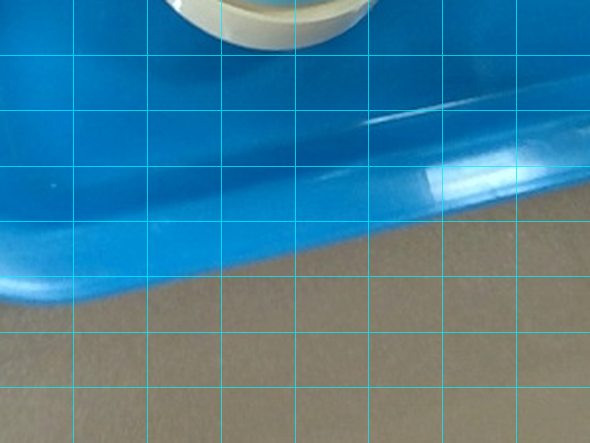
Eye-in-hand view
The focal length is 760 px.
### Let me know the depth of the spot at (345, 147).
Somewhere near 166 millimeters.

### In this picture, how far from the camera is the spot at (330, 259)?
Somewhere near 183 millimeters.

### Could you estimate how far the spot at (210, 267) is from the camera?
About 142 millimeters from the camera.

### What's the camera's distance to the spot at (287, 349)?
I'd estimate 180 millimeters.

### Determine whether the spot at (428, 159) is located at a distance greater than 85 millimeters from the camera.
Yep

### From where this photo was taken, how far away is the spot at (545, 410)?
About 193 millimeters from the camera.

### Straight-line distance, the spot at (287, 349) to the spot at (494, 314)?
Close to 52 millimeters.

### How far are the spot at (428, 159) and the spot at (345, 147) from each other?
They're about 21 millimeters apart.

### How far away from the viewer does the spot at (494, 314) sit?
Approximately 191 millimeters.

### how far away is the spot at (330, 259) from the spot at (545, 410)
Somewhere around 64 millimeters.

